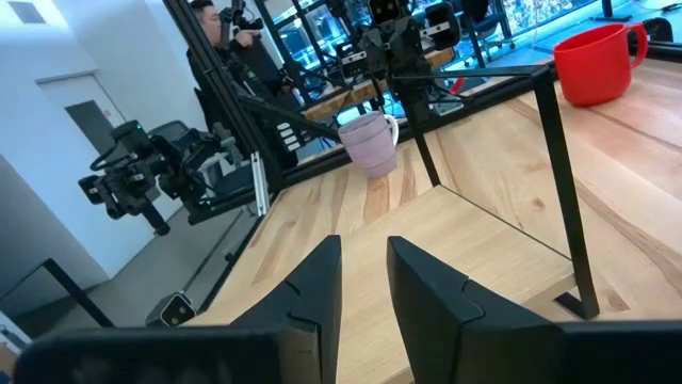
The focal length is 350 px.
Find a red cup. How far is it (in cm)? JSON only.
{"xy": [595, 67], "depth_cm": 47.0}
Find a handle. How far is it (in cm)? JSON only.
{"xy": [637, 27], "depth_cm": 48.1}
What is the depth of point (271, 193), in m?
0.821
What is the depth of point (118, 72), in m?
3.725
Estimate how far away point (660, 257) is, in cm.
25.7
